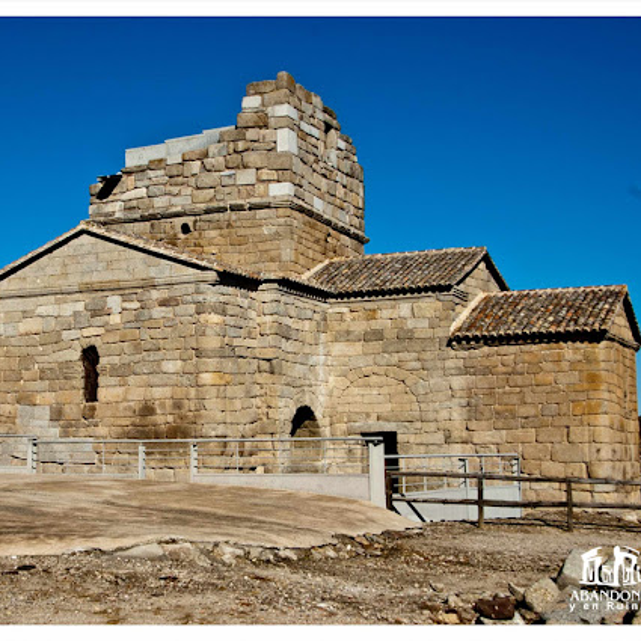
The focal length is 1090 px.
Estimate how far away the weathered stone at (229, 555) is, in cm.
1367.2
